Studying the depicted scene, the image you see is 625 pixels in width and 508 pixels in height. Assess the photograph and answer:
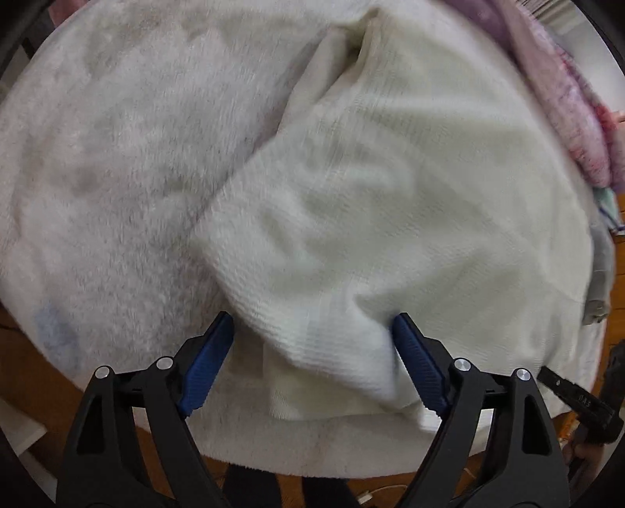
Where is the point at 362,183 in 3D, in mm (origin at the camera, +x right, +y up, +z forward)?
(23, 32, 106)

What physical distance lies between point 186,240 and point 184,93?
0.118m

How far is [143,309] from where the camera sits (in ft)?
0.395

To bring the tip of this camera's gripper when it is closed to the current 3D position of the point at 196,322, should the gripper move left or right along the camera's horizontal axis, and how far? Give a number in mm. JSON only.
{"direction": "left", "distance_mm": 70}

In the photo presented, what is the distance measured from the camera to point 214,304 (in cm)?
13.2

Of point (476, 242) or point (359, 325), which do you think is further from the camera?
point (476, 242)

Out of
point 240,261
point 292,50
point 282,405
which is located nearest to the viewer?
point 240,261

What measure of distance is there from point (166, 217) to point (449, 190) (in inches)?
6.72

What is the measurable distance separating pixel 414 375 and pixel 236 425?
0.402 feet

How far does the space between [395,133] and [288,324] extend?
10.8 centimetres

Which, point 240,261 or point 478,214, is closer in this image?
point 240,261

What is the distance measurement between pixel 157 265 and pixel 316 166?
0.363 feet

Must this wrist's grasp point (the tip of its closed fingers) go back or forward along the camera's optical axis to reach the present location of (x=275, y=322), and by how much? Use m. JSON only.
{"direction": "back", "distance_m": 0.041}

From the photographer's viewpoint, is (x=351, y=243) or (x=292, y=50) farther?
(x=292, y=50)

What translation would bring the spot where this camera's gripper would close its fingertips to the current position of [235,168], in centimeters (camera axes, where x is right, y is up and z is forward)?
(-4.9, 8.8, 1.0)

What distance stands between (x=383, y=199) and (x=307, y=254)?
0.046 m

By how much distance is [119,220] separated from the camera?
0.394 feet

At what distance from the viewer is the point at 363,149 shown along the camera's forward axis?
107 mm

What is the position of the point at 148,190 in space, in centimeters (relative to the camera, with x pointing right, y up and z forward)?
(-10.8, 4.1, 12.7)

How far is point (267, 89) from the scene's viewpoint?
0.150 meters

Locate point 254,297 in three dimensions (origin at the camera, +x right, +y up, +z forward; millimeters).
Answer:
(-22, -17, 89)

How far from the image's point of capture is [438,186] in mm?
117

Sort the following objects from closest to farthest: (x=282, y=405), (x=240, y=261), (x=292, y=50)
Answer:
(x=240, y=261)
(x=282, y=405)
(x=292, y=50)

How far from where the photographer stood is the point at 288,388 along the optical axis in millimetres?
111

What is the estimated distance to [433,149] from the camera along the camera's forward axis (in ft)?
0.384

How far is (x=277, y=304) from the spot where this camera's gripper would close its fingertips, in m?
0.043

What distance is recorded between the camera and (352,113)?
0.345ft
